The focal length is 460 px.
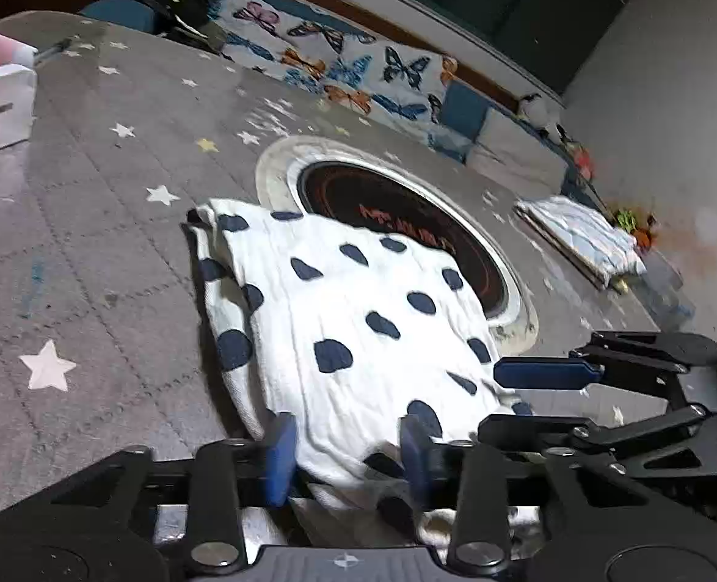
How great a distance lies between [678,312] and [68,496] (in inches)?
86.43

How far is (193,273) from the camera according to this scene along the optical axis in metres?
0.24

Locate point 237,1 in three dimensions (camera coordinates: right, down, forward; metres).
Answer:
(-0.502, -1.240, 1.603)

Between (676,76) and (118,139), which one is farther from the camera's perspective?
(676,76)

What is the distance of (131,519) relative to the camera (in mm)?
63

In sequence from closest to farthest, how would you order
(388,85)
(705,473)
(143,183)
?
(705,473) → (143,183) → (388,85)

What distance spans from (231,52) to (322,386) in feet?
5.80

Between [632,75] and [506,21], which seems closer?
[632,75]

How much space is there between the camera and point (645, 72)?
2.22 metres

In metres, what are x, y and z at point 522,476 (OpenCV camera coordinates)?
(0.035, 0.039, 0.087)

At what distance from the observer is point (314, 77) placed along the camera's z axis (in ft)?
5.87

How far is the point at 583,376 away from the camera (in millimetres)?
226

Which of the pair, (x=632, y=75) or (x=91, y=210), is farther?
(x=632, y=75)

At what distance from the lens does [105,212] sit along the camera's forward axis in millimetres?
241

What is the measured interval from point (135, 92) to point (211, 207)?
228mm

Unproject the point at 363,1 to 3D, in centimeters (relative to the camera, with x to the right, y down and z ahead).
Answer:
(3.5, -166.6, 223.1)

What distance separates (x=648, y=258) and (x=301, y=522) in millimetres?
2111

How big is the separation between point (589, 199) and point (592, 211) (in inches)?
72.80

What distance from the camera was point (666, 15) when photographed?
2.07 meters

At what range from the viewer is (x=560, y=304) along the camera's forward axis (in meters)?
0.51

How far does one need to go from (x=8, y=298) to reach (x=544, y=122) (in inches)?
102.16

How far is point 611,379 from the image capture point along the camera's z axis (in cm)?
22.7

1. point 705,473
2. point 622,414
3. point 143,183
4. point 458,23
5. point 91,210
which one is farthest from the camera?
point 458,23
